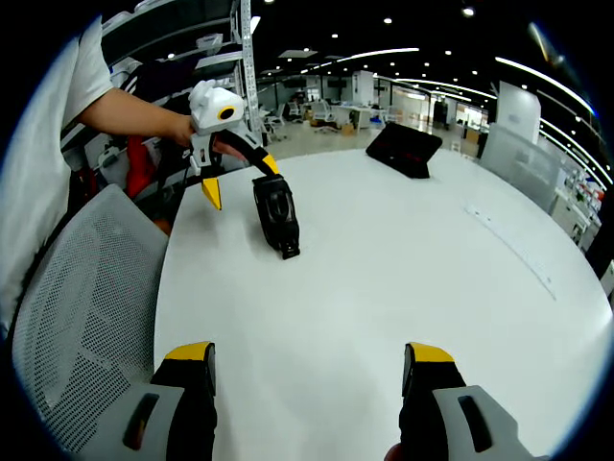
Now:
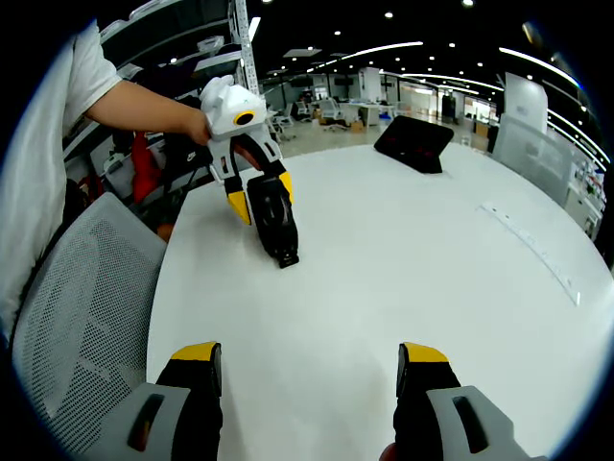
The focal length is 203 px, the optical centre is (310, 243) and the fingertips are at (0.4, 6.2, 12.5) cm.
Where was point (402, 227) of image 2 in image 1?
[393, 226]
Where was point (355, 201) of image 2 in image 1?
[349, 202]
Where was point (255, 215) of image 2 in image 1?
[260, 211]
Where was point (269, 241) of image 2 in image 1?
[272, 235]
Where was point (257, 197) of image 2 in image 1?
[263, 195]
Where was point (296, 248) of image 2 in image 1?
[297, 242]
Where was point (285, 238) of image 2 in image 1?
[287, 232]
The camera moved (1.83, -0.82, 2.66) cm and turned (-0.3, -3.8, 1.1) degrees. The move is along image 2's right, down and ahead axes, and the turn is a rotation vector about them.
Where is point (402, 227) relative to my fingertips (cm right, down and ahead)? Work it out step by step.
In image 1: (393, 226)
Lens distortion: small
With the camera's turn undone = (393, 226) rotated by (0.3, 3.8, -1.1) degrees = (409, 223)
Disparity in x = 409 - 402 = 7 px, too small to triangulate
Estimated depth ~ 26.4 cm
Right of the camera ~ 12.9 cm
Down from the camera ~ -2.3 cm
Offset = (right, down, depth) - fingertips = (12.9, -2.3, 26.4) - (0.4, 6.2, 12.5) = (12.5, -8.5, 13.9) cm
Would closing now pinch that exact spot? no
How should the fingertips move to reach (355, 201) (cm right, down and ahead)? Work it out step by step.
In image 1: (349, 202)
Lens distortion: small
With the camera's turn undone = (349, 202) rotated by (0.3, 3.8, -1.1) degrees = (362, 199)
Disparity in x = 362 - 355 = 7 px, too small to triangulate
Estimated depth ~ 32.6 cm
Right of the camera ~ 7.5 cm
Down from the camera ~ -7.0 cm
Offset = (right, down, depth) - fingertips = (7.5, -7.0, 32.6) - (0.4, 6.2, 12.5) = (7.1, -13.2, 20.1) cm
Would closing now pinch that exact spot? no
